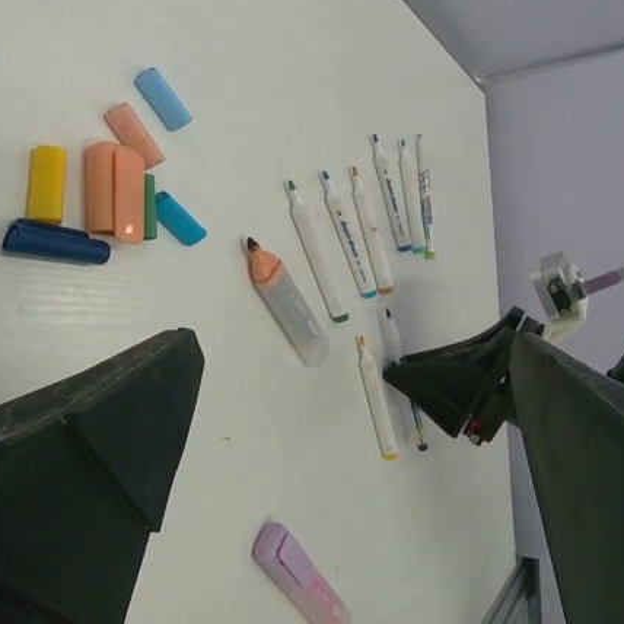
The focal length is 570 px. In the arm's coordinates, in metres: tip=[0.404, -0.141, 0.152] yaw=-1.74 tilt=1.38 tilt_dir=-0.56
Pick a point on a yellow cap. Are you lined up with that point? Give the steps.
Yellow cap: at (48, 158)
Spot straight below the gripper: (21, 361)
Gap right in the image: about -0.008 m (measured parallel to the ground, though from here the point appears right of the landing spot)
Gap up in the image: about 0.079 m
Image right, in the arm's axes = (cos(yaw), sin(yaw)) = (cos(-1.74), sin(-1.74)) = (-0.168, -0.986)
Image up, in the arm's axes = (-sin(yaw), cos(yaw)) = (0.986, -0.168)
Move = gap right * image right + gap up * image up = -0.008 * (-0.168, -0.986) + 0.079 * (0.986, -0.168) = (0.079, -0.005) m
Target = tip + move = (0.404, -0.141) + (0.079, -0.005) = (0.483, -0.146) m
Distance to move = sqrt(0.079^2 + (-0.005)^2) = 0.079 m
Lined up (within 0.02 m)? 0.079 >= 0.02, so no
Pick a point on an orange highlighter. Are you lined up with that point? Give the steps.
Orange highlighter: at (271, 280)
Spot straight below the gripper: (21, 361)
Gap right in the image: about 0.135 m
Gap up in the image: about 0.062 m
Image right, in the arm's axes = (cos(yaw), sin(yaw)) = (cos(-1.74), sin(-1.74)) = (-0.168, -0.986)
Image up, in the arm's axes = (-sin(yaw), cos(yaw)) = (0.986, -0.168)
Move = gap right * image right + gap up * image up = 0.135 * (-0.168, -0.986) + 0.062 * (0.986, -0.168) = (0.038, -0.144) m
Target = tip + move = (0.404, -0.141) + (0.038, -0.144) = (0.442, -0.285) m
Distance to move = sqrt(0.038^2 + (-0.144)^2) = 0.149 m
Lined up (within 0.02 m)? 0.149 >= 0.02, so no
